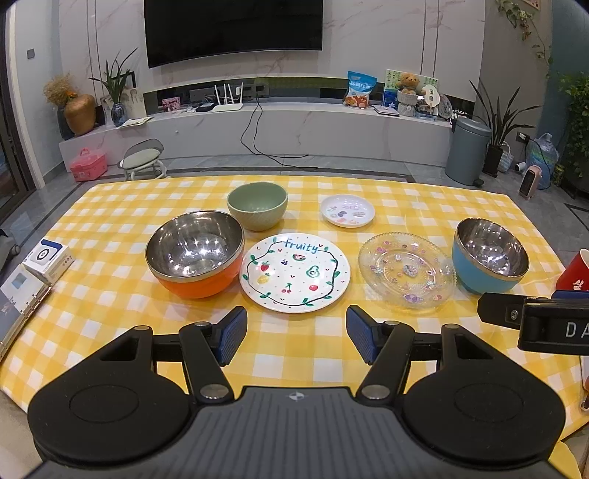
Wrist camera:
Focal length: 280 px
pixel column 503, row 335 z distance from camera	0.279 meters
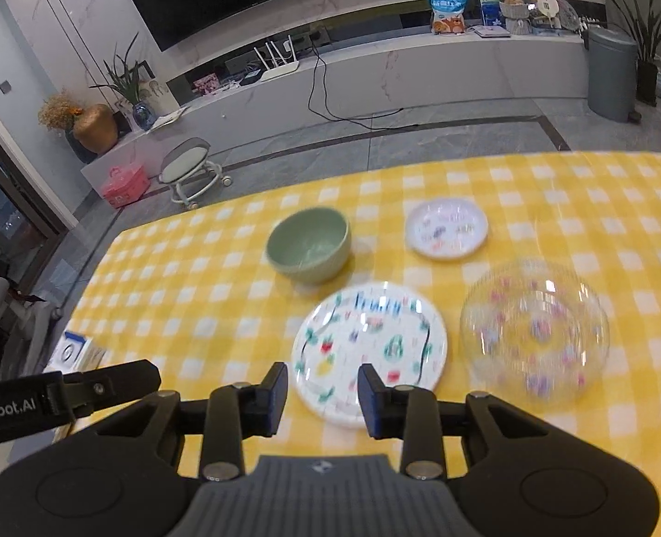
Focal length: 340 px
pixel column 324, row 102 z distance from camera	1.525 meters
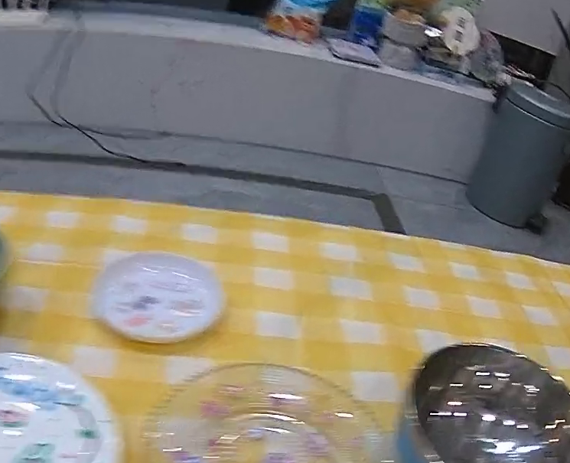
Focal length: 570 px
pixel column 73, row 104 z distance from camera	1.591 meters
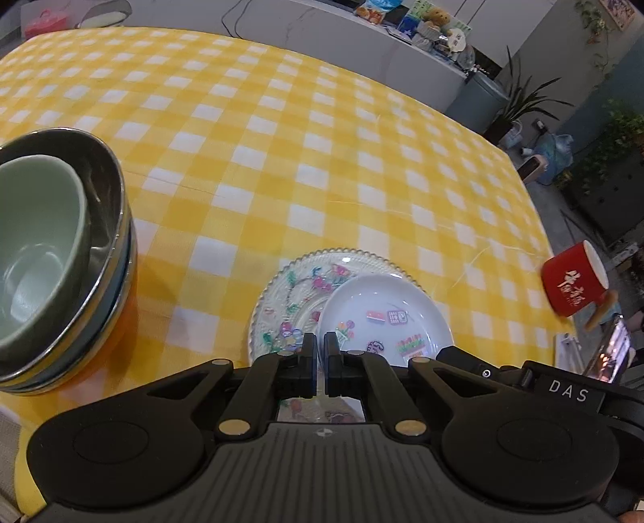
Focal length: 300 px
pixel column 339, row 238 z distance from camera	0.254 meters
